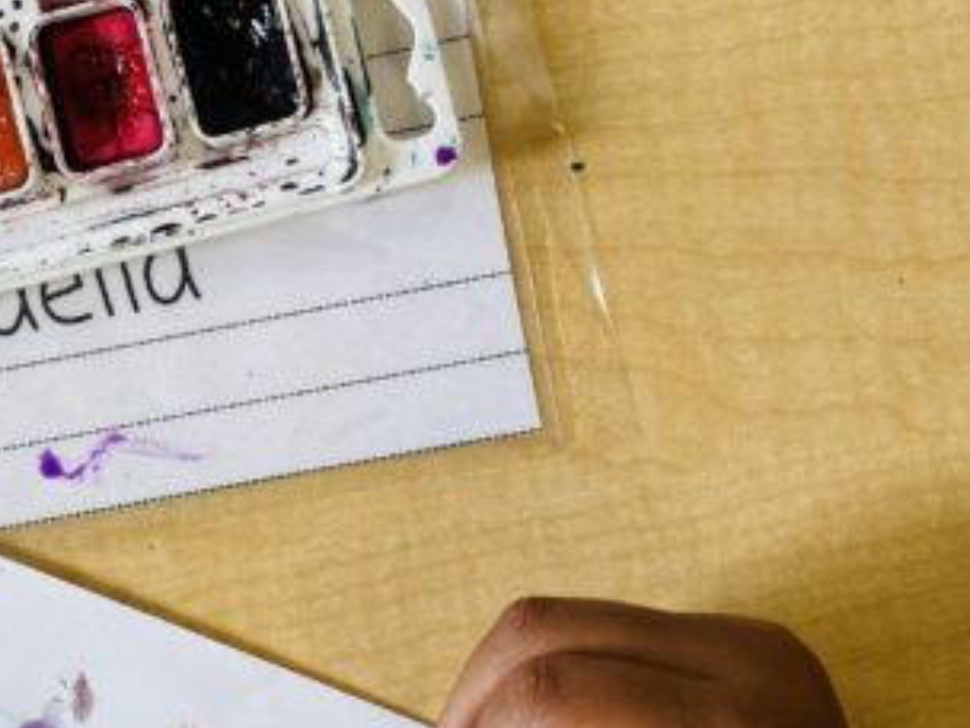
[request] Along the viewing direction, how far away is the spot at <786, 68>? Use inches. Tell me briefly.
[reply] It's 19.1 inches away.
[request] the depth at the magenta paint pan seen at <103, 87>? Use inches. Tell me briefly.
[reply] Maybe 18.9 inches.
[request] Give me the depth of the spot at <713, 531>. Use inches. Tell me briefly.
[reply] I'd estimate 19.0 inches.
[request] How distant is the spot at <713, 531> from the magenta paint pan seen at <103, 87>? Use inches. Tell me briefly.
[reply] roughly 4.8 inches
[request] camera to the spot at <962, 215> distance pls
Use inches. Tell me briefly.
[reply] The camera is 19.0 inches from the spot at <962, 215>.
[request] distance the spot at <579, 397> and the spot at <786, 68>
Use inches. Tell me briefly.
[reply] roughly 2.5 inches
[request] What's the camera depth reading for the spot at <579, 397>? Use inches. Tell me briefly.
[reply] Maybe 19.1 inches.
